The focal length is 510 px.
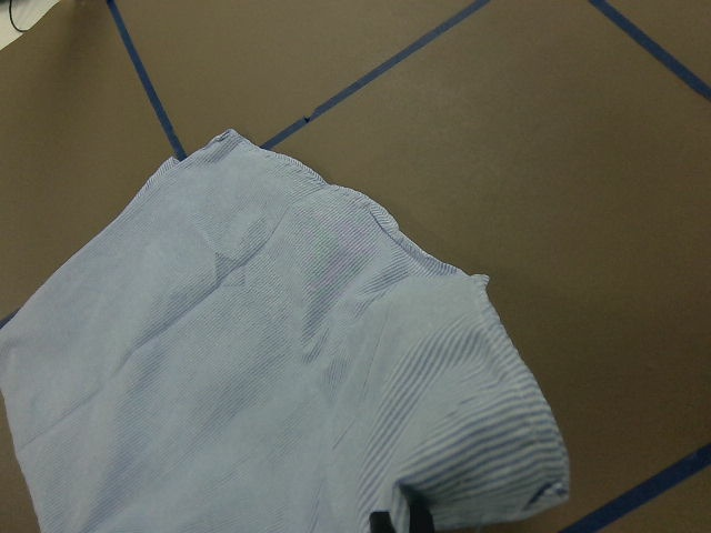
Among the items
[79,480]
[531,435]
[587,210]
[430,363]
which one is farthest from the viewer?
[79,480]

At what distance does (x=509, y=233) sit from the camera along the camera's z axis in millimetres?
394

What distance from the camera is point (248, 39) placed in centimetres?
55.3

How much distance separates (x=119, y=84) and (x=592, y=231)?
1.734 ft

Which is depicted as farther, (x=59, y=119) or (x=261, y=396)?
(x=59, y=119)

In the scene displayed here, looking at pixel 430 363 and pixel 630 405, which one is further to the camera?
pixel 630 405

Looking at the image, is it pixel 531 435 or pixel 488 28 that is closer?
pixel 531 435

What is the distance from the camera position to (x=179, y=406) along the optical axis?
1.378 ft

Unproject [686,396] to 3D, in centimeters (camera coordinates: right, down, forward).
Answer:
(20.8, 8.4, 32.4)

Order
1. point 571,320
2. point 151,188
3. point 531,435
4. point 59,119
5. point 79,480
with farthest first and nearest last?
point 59,119 > point 151,188 > point 79,480 > point 571,320 > point 531,435

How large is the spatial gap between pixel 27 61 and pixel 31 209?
23.7cm

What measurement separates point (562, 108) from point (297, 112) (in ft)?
0.79

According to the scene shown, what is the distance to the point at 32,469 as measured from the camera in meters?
0.44

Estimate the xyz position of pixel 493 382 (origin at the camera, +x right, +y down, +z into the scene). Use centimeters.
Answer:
(4.9, 4.2, 18.4)

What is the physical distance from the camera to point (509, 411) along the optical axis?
17.3 centimetres

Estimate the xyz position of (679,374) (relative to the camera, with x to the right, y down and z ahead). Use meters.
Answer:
(0.207, 0.071, 0.329)

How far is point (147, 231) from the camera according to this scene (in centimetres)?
49.4

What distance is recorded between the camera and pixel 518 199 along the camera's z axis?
40.2 cm

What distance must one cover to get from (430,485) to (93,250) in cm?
44.7

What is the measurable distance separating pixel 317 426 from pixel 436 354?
20.2cm

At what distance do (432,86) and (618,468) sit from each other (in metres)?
0.34

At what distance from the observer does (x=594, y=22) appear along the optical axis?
437mm

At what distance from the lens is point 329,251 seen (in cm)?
43.0
